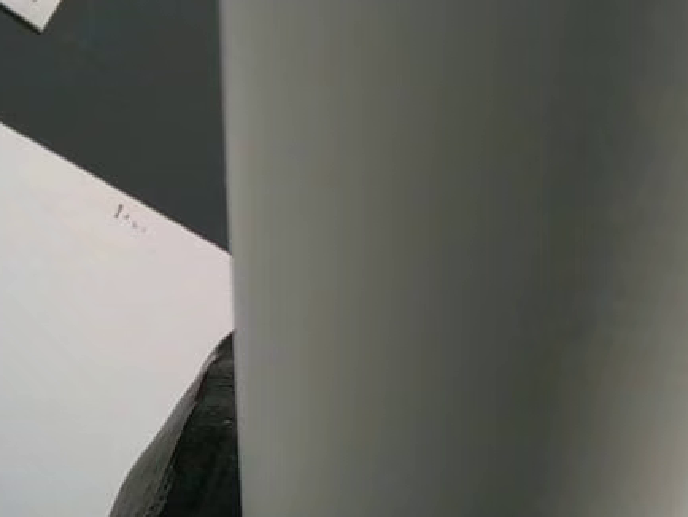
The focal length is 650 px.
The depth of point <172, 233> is 24.2 inches.
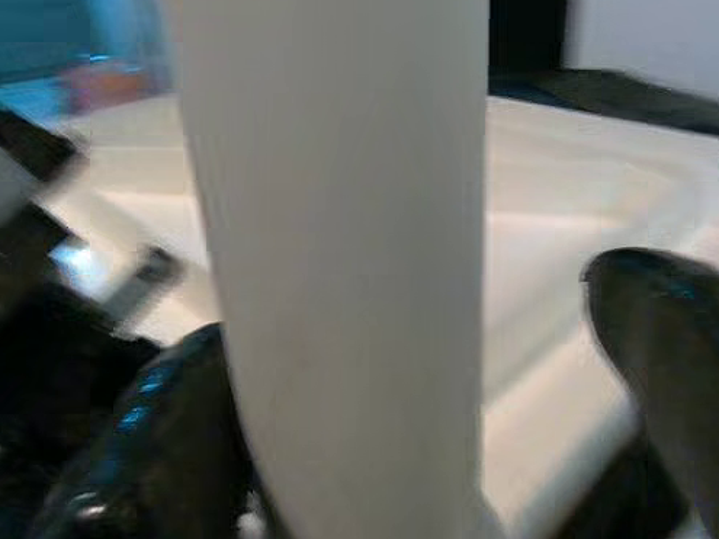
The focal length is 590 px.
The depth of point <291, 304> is 2.5 inches.
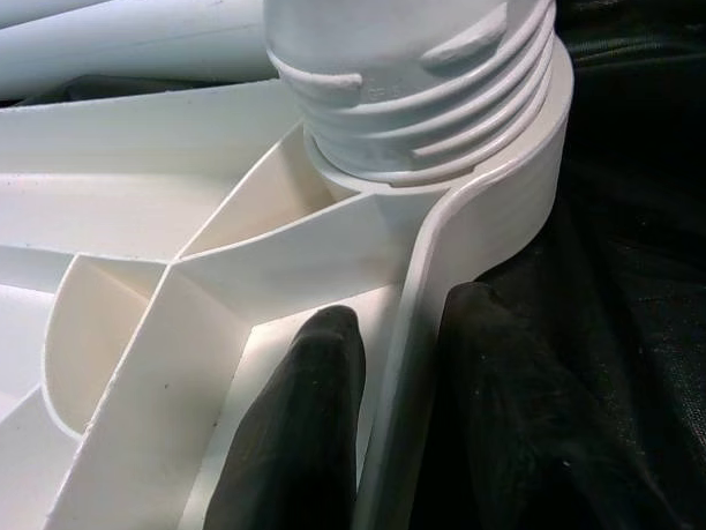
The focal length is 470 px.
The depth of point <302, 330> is 3.4 inches.
